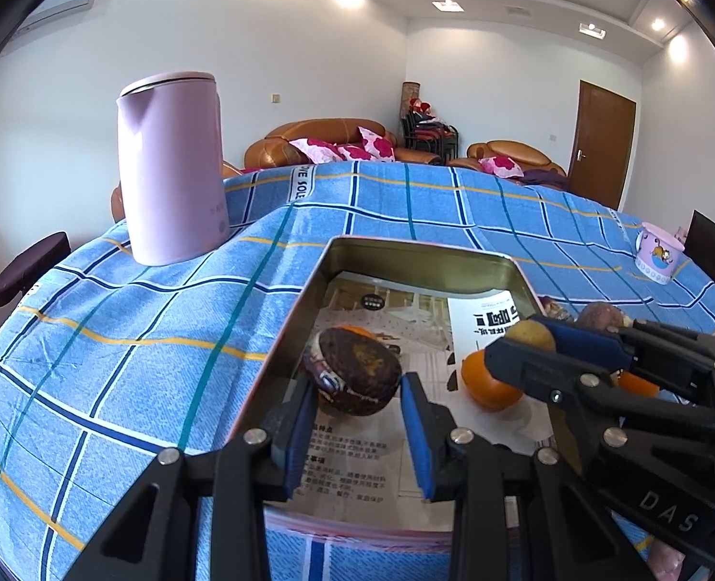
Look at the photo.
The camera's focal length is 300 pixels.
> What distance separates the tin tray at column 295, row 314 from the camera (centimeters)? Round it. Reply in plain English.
Relative to the camera, the tin tray at column 295, row 314 sits at a depth of 15 cm.
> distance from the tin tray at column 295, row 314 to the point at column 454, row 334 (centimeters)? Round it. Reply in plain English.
The tin tray at column 295, row 314 and the point at column 454, row 334 sit about 12 cm from each other.
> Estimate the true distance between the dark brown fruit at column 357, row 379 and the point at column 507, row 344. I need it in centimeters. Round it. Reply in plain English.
The dark brown fruit at column 357, row 379 and the point at column 507, row 344 sit about 6 cm from each other.
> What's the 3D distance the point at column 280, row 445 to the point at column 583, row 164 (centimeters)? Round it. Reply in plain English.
The actual distance between the point at column 280, row 445 and the point at column 583, row 164 is close to 458 cm.
